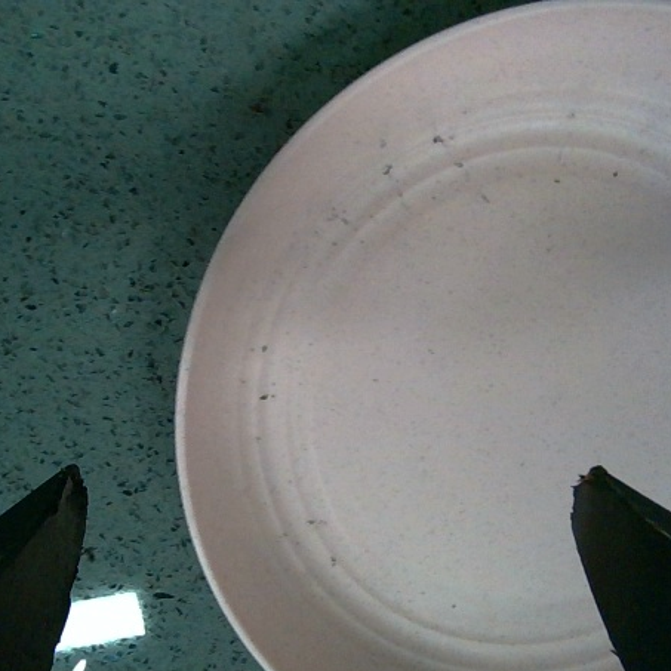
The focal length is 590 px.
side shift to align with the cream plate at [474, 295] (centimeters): 5.2 right
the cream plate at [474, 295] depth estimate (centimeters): 18.1
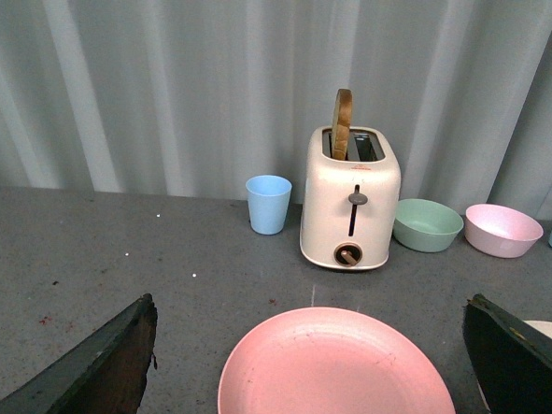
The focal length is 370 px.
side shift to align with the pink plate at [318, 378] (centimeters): 3.8 right
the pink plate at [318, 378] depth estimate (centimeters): 40.3
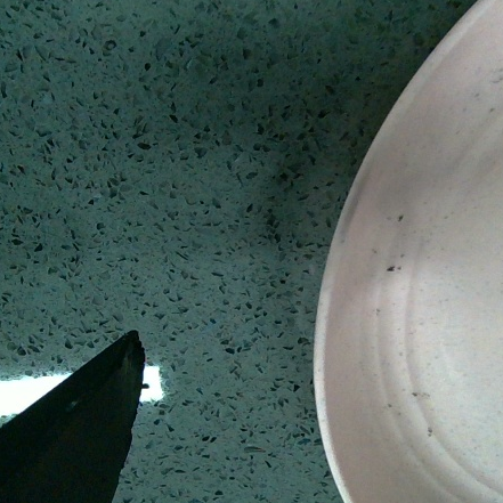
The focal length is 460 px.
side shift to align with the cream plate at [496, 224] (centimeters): 5.0 right
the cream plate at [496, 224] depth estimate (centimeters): 12.8
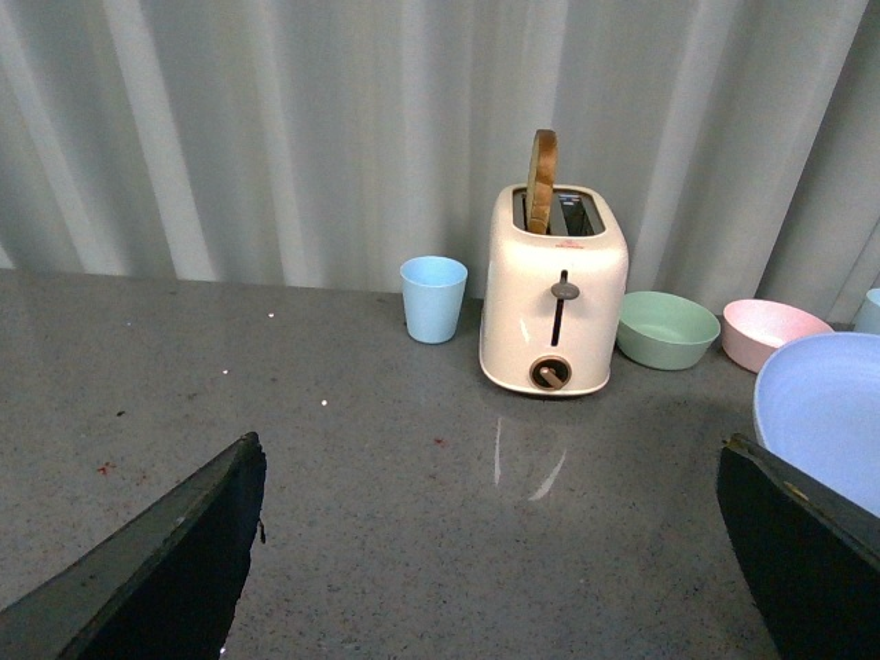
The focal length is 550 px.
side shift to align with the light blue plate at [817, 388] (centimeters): 25.3 right
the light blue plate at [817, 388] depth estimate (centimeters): 37.7
